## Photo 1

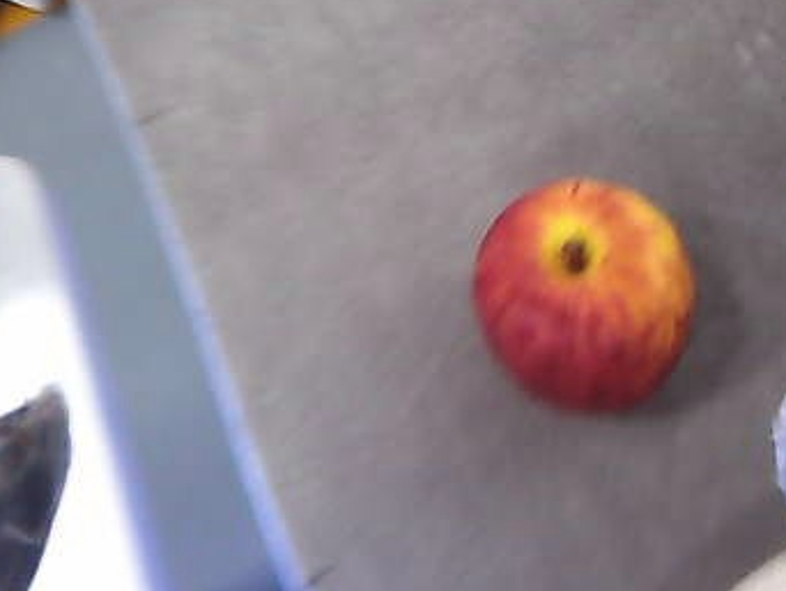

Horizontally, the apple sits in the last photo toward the right.
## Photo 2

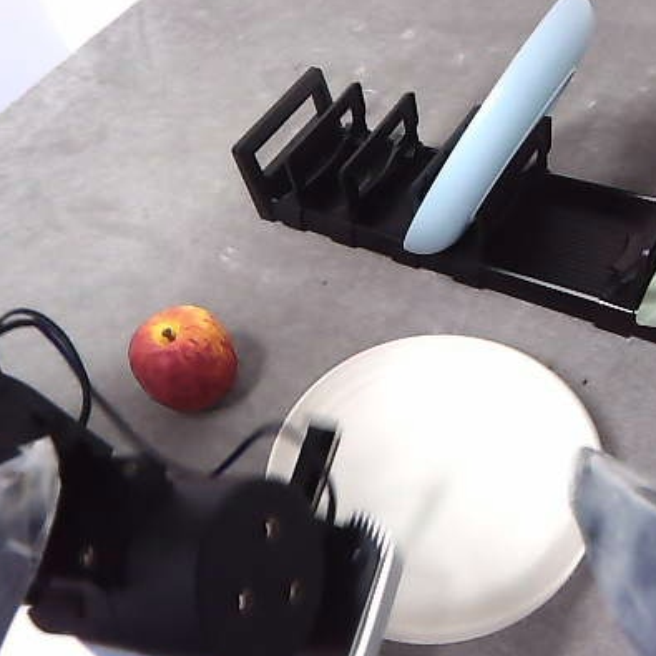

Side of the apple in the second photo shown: left.
